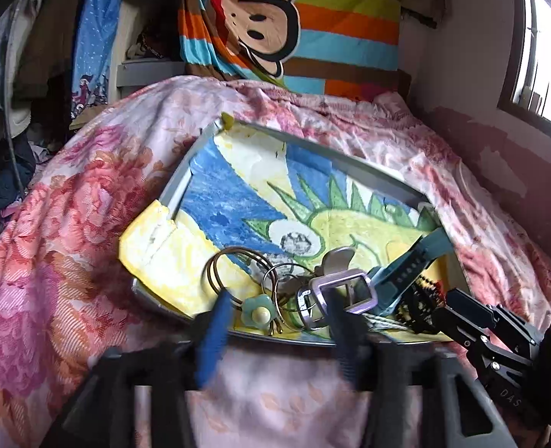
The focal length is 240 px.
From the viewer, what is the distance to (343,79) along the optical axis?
128.8 centimetres

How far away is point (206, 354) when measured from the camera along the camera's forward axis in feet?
0.234

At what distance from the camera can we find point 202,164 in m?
0.237

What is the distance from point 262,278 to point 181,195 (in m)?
0.100

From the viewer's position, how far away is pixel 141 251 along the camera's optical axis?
129 millimetres

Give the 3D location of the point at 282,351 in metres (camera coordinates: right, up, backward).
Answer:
(0.005, -0.088, -0.146)

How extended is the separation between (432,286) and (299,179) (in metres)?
0.205

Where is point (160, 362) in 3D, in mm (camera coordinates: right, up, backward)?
(-38, -44, -60)

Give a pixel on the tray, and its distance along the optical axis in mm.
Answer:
(320, 151), 307 mm

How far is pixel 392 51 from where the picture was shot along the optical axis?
1.142 meters

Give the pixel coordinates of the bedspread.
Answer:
(71,216)

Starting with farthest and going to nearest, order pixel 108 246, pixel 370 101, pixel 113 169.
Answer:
pixel 370 101 > pixel 113 169 > pixel 108 246

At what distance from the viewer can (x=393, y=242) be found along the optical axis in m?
0.269

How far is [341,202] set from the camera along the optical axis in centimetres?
28.7

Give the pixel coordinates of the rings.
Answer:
[282,294]

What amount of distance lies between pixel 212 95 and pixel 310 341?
0.472 meters

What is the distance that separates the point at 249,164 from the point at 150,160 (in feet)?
0.391

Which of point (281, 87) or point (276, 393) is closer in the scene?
point (276, 393)

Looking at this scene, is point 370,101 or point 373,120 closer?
point 373,120

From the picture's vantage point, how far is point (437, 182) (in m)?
0.610
